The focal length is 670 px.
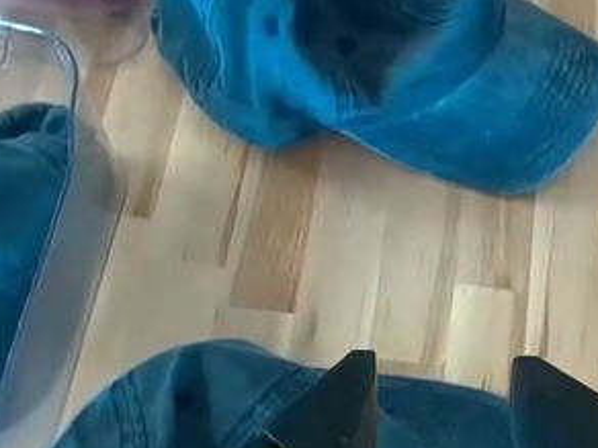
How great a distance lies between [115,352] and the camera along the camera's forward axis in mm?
382

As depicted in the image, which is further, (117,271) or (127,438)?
(117,271)

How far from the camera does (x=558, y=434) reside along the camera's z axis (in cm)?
7.8

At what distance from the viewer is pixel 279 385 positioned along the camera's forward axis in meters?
0.310

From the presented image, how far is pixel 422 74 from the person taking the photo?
0.361m

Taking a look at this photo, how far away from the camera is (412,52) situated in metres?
0.367

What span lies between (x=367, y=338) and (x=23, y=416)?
19.0 cm

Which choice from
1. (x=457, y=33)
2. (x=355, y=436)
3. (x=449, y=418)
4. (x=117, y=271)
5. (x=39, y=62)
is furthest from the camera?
(x=39, y=62)

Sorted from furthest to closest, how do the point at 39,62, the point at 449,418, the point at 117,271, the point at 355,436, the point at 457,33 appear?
the point at 39,62
the point at 117,271
the point at 457,33
the point at 449,418
the point at 355,436

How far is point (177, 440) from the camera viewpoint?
0.979 feet

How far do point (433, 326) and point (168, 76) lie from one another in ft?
0.749

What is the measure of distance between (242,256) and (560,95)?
20.7 cm

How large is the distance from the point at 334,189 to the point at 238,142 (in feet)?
0.219

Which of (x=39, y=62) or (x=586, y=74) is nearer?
(x=586, y=74)

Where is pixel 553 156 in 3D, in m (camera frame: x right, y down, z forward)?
(0.150, -0.040, 0.376)

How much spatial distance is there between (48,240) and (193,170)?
111 mm

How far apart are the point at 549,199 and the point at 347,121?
5.38 inches

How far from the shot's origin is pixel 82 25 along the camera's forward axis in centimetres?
45.9

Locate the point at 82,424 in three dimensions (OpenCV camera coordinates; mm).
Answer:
(-96, 90, 308)

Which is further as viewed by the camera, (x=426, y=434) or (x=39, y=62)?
(x=39, y=62)

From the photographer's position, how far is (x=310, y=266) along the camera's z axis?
391 mm

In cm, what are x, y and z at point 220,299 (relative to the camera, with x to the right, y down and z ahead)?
(-4.4, 4.4, 38.9)

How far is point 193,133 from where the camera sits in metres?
0.427
